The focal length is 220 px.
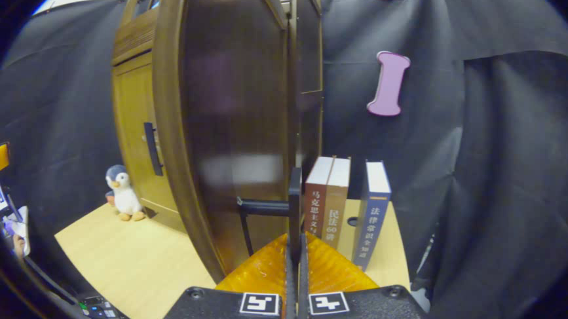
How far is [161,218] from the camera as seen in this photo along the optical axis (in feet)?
2.217

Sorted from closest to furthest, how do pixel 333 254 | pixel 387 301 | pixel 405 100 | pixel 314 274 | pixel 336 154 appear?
1. pixel 387 301
2. pixel 314 274
3. pixel 333 254
4. pixel 405 100
5. pixel 336 154

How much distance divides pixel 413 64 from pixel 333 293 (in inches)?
39.77

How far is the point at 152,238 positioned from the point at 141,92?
0.517 metres

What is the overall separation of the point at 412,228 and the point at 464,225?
40.5 centimetres

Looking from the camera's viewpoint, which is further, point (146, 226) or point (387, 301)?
point (146, 226)

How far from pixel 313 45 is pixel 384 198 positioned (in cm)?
40.7

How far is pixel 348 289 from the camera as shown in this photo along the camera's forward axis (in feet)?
0.232

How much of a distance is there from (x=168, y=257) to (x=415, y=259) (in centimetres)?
135.2

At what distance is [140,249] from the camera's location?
49.8 cm

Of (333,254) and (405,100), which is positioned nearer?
(333,254)

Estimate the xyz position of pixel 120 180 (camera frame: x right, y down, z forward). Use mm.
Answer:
(-597, 91, 588)

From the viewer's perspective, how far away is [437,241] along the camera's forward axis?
0.837 metres

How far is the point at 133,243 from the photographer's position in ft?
1.696

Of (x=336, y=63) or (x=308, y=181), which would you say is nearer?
(x=308, y=181)

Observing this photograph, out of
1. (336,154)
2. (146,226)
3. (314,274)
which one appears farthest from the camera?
(336,154)

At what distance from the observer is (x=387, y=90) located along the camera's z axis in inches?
31.40

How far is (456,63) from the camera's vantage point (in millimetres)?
619

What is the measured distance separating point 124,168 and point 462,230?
4.600 feet

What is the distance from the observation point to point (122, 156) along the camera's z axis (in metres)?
0.533

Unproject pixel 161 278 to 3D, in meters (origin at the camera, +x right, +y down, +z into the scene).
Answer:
(-0.330, 0.358, 0.402)

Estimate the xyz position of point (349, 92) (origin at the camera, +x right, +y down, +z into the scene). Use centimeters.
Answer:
(28.7, -33.4, 84.8)

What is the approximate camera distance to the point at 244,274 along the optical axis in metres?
0.088
